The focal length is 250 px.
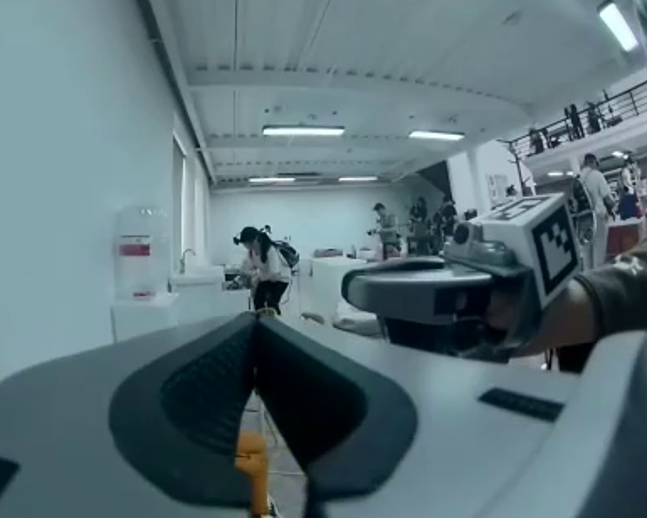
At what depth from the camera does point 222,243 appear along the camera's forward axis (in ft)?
15.11

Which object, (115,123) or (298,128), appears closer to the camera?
(115,123)

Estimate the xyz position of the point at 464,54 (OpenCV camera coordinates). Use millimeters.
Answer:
(1725, -2069, 2190)

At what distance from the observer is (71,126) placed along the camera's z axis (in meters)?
0.53

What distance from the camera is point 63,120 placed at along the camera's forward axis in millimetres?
479

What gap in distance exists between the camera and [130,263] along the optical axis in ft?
3.25

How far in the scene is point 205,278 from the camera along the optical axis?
210.8 cm

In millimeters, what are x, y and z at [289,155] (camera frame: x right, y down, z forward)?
(-571, -1916, 4445)

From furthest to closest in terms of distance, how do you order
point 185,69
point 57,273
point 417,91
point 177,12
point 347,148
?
1. point 347,148
2. point 417,91
3. point 185,69
4. point 177,12
5. point 57,273

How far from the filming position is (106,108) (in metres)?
0.75

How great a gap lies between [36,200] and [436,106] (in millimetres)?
4404

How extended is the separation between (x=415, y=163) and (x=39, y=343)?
596.7 centimetres

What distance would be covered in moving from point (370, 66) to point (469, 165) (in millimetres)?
3840

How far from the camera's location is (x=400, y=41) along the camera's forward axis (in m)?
1.90

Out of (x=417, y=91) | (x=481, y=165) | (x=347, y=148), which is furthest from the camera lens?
(x=481, y=165)

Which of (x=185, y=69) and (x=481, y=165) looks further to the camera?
(x=481, y=165)

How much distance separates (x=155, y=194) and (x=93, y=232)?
37.50 inches

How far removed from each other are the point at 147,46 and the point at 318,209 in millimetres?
4209

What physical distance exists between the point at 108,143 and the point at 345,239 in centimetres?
475.4

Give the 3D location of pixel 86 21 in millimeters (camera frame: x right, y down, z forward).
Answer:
(-906, -930, 420)

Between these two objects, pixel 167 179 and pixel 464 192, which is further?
pixel 464 192

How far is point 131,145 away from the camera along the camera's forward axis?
3.613 feet

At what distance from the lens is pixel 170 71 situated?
5.457ft
